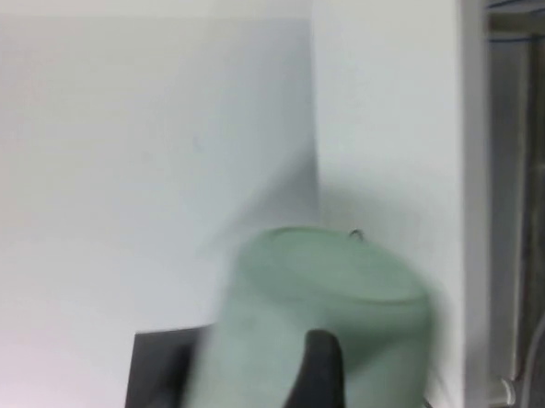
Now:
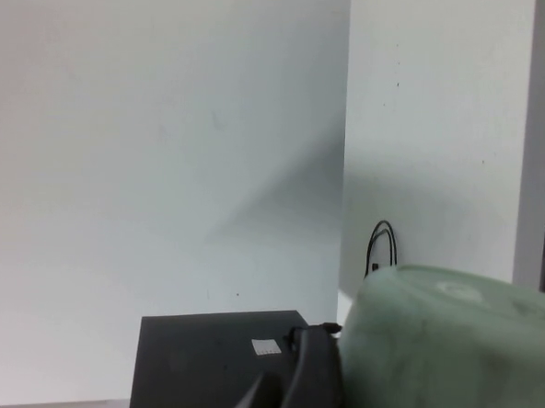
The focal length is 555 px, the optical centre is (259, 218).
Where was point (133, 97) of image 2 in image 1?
[124, 126]
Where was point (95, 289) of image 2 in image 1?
[91, 307]
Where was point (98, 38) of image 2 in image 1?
[89, 72]
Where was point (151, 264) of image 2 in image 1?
[144, 282]
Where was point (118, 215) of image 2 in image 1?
[111, 236]
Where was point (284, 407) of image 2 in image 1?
on the gripper
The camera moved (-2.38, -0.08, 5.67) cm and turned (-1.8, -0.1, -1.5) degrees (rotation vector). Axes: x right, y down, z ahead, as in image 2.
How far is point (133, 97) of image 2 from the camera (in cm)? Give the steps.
Same point in image 1: (124, 126)
Lens distortion: small
Corrected for the turn = (124, 126) rotated by (1.8, 0.1, 1.5) degrees = (127, 105)
Parallax in y = 105 - 97 = 8 px, too small to triangulate
Depth: about 88.4 cm
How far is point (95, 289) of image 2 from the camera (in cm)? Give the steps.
Same point in image 1: (91, 307)
Lens distortion: small
Corrected for the turn = (91, 307) rotated by (1.8, 0.1, 1.5) degrees = (91, 285)
Parallax in x = 91 - 95 = -4 px, too small to triangulate
Depth: about 94.4 cm
